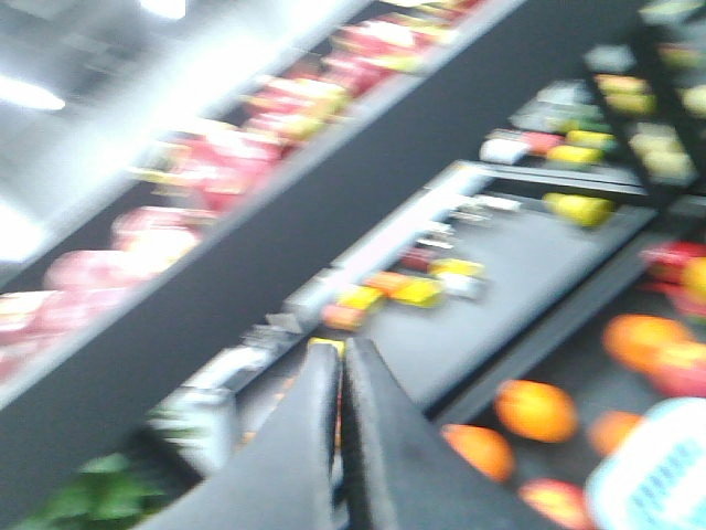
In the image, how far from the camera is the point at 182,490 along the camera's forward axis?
2.889ft

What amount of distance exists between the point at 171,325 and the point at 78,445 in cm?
14.3

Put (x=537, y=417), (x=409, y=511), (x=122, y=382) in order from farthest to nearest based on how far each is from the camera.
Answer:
(x=537, y=417)
(x=122, y=382)
(x=409, y=511)

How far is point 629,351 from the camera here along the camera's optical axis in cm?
79.3

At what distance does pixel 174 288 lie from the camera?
0.512m

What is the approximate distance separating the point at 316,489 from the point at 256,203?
1.510 ft

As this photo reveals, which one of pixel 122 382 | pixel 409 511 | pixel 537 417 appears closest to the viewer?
pixel 409 511

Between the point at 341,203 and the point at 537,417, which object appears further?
the point at 537,417

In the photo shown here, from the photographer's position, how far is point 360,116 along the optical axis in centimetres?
53.2

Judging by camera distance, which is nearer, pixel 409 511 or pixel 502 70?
pixel 409 511

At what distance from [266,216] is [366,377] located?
429mm

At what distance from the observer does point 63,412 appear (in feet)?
1.682

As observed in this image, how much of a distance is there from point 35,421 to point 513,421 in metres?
0.651

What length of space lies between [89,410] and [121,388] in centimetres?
3.5

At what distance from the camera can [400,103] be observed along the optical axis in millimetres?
534

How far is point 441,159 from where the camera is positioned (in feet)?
1.834

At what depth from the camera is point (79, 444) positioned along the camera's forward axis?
0.522m

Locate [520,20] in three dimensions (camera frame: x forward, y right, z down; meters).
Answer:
(0.555, 0.186, -0.224)

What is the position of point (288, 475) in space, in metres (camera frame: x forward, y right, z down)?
(0.070, -0.006, 0.029)

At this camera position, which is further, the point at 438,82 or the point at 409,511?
the point at 438,82

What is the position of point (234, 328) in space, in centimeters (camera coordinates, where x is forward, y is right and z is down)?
(52.8, -9.8, 8.3)

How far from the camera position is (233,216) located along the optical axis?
20.35 inches

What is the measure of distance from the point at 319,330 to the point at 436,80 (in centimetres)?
107.7
